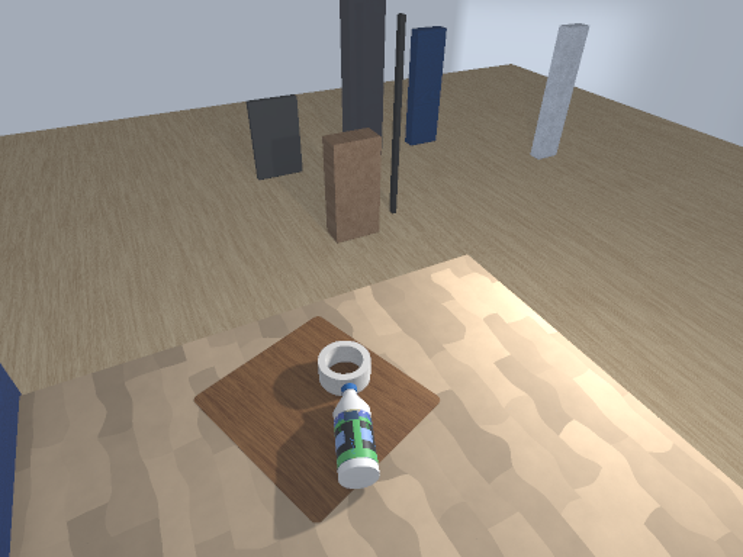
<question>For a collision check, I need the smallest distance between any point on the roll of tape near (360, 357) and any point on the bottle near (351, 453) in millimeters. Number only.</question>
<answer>9</answer>
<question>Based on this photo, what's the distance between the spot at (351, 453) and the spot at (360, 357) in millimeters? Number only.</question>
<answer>243</answer>
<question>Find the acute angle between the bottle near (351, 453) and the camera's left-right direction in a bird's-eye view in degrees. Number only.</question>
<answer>83</answer>
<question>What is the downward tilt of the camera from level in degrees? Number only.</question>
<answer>38</answer>
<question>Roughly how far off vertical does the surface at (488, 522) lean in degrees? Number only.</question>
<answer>90</answer>
